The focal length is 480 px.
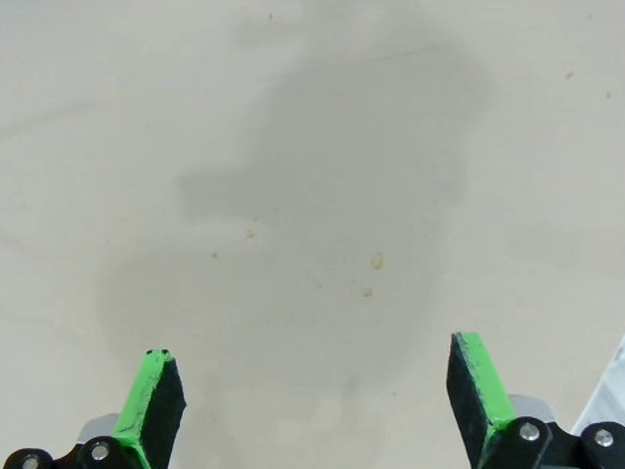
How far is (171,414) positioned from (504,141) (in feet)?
0.767

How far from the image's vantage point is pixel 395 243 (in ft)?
0.934

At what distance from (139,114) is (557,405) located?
388 mm

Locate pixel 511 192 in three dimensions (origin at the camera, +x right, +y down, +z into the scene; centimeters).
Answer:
(12.3, -2.6, 27.6)

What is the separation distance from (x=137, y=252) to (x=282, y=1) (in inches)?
6.62

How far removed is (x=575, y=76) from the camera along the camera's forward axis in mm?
249

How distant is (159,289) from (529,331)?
0.852 feet

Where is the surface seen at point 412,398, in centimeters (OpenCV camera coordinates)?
(7.5, 12.2, 33.6)

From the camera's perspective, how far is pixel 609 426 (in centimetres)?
8.8

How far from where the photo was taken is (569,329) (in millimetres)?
322

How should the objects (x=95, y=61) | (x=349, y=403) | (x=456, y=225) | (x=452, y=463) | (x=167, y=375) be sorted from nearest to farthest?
(x=167, y=375) < (x=95, y=61) < (x=456, y=225) < (x=349, y=403) < (x=452, y=463)

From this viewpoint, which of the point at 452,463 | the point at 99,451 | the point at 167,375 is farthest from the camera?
the point at 452,463

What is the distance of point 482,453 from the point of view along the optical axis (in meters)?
0.098

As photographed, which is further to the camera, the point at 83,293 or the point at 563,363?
the point at 563,363

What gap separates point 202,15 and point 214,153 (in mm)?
76

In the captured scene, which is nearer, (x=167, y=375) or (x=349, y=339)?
(x=167, y=375)

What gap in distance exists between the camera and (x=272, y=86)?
24.4 centimetres

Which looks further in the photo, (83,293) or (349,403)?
(349,403)

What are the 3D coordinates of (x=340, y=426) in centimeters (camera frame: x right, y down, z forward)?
(2.2, 14.6, 34.2)

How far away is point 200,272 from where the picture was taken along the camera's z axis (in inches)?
11.19

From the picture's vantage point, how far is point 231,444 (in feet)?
1.129

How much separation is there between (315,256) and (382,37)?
0.434 ft

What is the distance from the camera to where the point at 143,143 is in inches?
9.89
